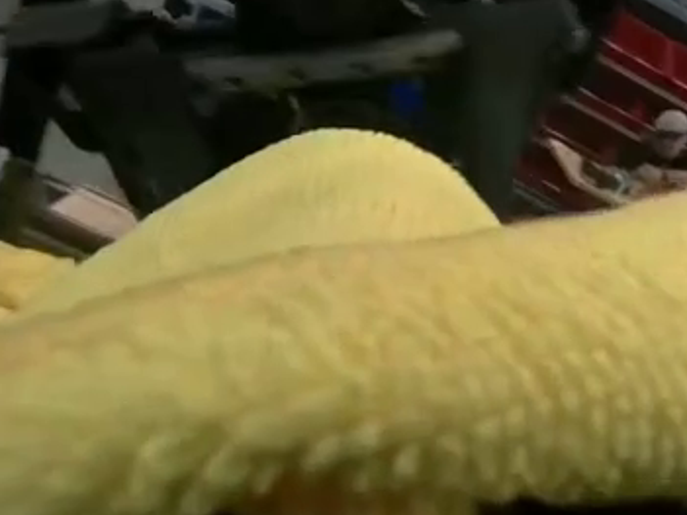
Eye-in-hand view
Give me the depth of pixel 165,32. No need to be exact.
about 0.19 m

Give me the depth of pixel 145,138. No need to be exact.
about 0.17 m

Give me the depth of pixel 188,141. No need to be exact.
about 0.18 m

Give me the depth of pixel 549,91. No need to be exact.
about 0.18 m

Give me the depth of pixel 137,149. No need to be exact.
about 0.17 m

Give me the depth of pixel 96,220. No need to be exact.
about 0.67 m

